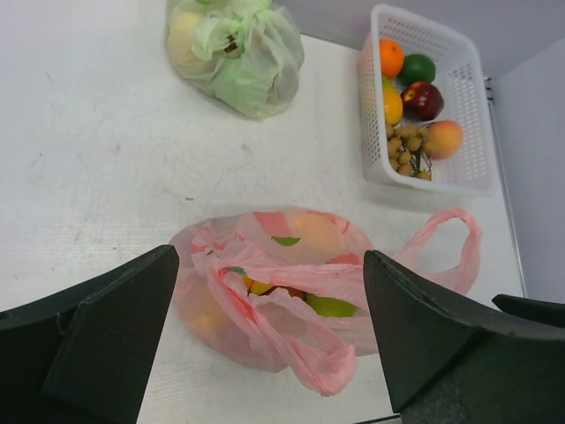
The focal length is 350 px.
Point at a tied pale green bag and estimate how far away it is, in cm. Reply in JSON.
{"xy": [237, 52], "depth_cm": 50.6}
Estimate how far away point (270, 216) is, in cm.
48.5
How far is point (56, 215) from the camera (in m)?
0.447
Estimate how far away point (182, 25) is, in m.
0.489
